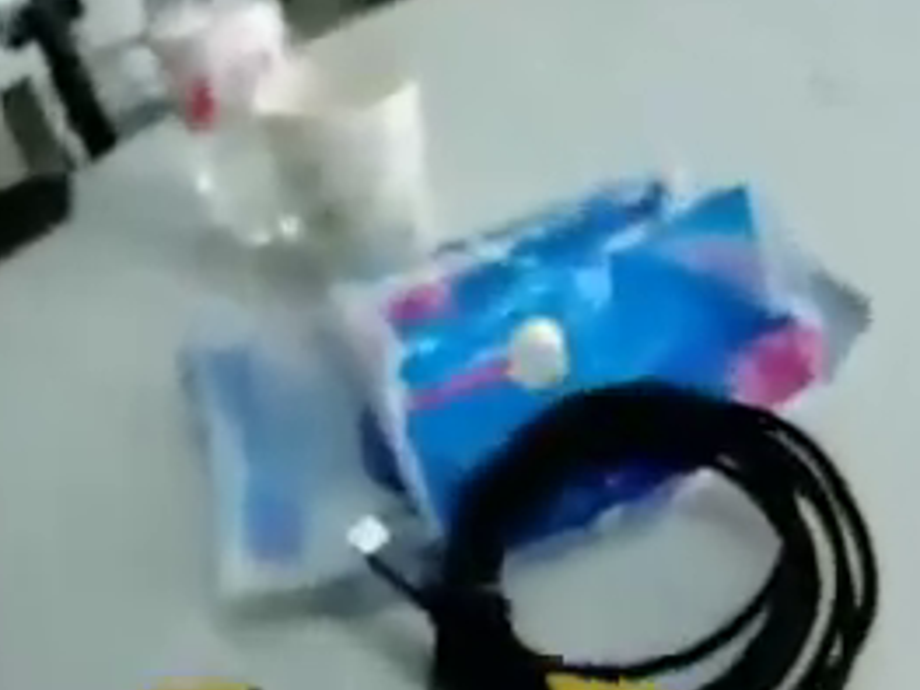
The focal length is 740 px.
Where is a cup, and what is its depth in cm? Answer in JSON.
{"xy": [344, 127], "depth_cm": 25.1}
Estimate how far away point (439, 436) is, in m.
0.20
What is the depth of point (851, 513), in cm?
13.8
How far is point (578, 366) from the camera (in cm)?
20.7
